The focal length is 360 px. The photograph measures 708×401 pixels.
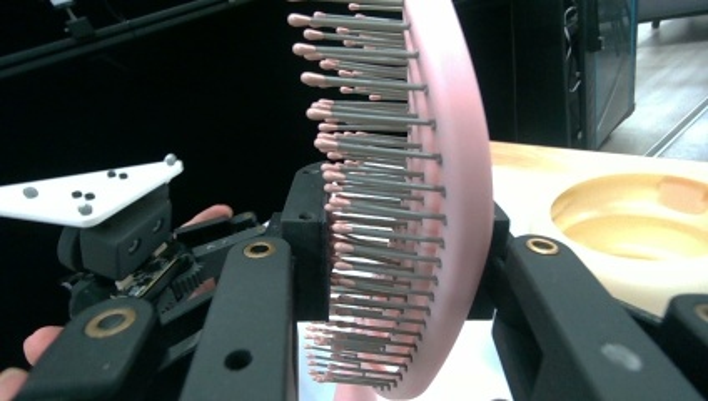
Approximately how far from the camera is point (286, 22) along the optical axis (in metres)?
1.10

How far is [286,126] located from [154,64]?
0.40m

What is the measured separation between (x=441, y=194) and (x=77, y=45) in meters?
1.09

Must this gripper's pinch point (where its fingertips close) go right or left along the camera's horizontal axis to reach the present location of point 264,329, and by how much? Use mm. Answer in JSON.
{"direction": "left", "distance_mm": 23}

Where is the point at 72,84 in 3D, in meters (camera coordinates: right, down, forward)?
(-0.701, -0.289, 0.898)

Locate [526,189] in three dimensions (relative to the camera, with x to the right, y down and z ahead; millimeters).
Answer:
(191, -12, 398)

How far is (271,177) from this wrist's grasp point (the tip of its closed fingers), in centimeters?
113.6

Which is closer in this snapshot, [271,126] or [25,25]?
[25,25]

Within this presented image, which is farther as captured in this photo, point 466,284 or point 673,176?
point 673,176

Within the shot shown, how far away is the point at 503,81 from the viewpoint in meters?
1.27

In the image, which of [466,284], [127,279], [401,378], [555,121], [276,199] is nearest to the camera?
[466,284]

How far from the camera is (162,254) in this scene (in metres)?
0.21

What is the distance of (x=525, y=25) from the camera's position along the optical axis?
122.1 centimetres

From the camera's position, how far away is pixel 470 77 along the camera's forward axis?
0.223 feet

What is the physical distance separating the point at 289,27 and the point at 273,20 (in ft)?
0.17

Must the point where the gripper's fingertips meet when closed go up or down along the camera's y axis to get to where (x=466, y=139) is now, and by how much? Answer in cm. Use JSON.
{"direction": "up", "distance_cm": 1.8}

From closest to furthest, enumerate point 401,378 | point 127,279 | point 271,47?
point 401,378
point 127,279
point 271,47

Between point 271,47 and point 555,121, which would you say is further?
point 555,121

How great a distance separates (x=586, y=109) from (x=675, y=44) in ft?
6.36

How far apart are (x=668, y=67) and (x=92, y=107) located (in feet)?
9.92

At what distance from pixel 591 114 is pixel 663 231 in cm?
148.2

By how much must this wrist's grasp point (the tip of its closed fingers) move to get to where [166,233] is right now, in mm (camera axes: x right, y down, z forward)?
(-121, 13, 104)

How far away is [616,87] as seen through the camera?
5.363ft

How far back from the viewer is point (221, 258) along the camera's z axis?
22.3cm

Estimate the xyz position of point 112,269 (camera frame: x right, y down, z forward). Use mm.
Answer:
(-122, 35, 183)

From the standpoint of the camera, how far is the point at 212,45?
102.5 centimetres

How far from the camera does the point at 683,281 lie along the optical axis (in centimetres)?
14.6
